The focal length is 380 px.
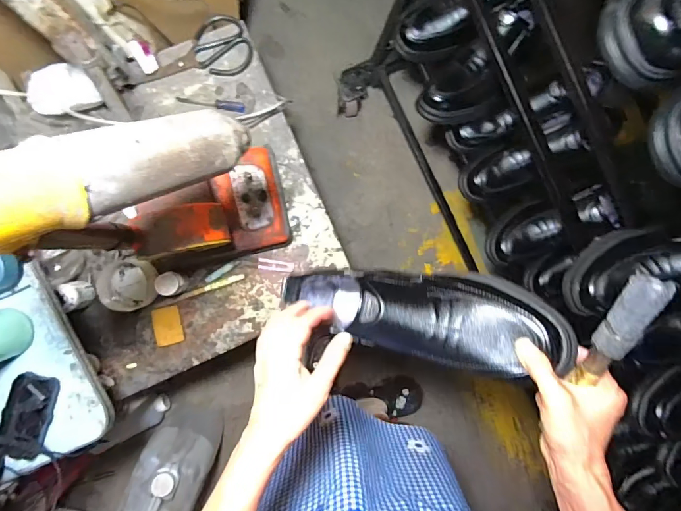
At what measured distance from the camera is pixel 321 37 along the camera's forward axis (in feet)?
3.674

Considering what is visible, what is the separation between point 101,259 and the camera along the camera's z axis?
69.5 cm

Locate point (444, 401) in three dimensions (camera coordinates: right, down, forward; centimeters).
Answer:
(33.3, 46.9, 122.6)

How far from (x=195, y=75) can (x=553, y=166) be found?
0.707m

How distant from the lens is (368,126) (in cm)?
113.6

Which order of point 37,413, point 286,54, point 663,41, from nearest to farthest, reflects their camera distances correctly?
point 663,41 < point 37,413 < point 286,54

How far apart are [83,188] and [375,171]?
952 mm

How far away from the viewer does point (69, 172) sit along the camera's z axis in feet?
0.811

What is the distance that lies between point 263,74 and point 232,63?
0.188 feet

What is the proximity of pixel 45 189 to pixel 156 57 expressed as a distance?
581 mm

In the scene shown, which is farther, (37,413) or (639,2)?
(37,413)

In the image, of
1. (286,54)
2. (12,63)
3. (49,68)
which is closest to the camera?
(49,68)

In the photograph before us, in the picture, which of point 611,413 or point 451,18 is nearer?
point 611,413

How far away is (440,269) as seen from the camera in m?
1.194

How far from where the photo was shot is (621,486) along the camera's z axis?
834 mm

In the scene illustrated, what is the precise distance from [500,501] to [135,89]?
4.979ft

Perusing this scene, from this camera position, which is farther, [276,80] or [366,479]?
[276,80]

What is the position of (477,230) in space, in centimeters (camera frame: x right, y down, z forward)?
(42.4, -7.7, 118.5)

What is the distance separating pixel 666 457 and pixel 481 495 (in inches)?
32.20

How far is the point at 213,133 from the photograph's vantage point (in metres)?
0.342

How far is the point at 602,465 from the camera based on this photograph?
0.313m

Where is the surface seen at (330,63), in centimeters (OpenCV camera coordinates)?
(-3.0, -56.0, 111.4)

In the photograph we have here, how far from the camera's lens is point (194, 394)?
1139 mm
